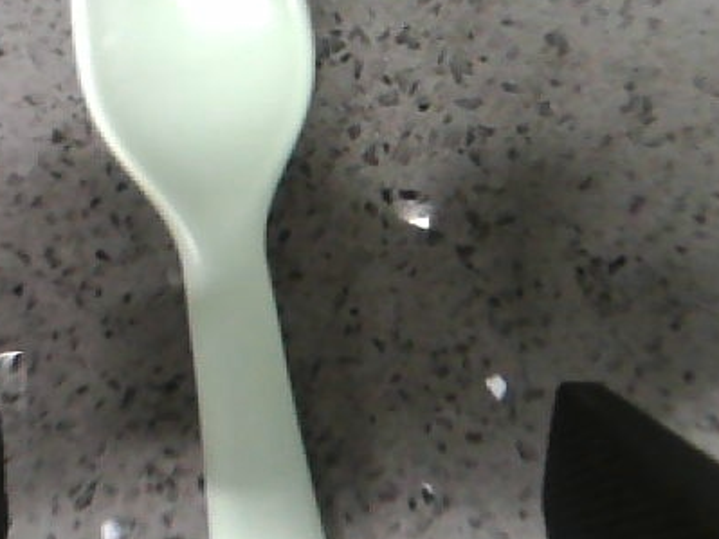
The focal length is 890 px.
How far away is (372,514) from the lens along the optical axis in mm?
147

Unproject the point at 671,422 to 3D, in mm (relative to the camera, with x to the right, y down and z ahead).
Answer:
(48, 24, 148)

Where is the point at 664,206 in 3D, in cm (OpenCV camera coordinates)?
(4.6, -1.0, 14.1)

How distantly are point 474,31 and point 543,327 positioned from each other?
0.05 meters

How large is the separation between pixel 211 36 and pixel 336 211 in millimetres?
33

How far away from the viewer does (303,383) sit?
0.462ft

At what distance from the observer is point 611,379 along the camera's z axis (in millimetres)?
146

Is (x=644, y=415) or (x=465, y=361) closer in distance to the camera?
(x=644, y=415)

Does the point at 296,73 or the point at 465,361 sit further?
the point at 465,361

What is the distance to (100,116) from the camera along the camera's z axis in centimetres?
12.2

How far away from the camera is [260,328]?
0.422 ft

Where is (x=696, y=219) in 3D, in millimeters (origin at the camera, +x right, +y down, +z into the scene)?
(51, -8, 141)

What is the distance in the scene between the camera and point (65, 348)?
13.6cm

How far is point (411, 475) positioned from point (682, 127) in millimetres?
67

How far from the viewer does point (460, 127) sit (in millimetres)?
135

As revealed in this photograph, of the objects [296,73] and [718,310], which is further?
[718,310]

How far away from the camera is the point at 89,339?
0.446ft

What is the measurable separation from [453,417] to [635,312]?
0.03 m

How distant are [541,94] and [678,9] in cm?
2.3

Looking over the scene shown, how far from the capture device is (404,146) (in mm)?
135
